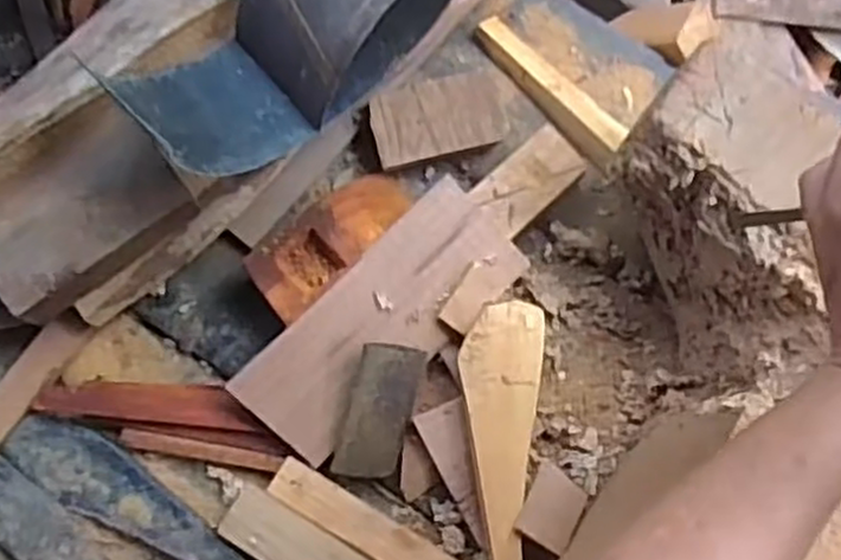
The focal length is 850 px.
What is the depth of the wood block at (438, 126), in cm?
65.7
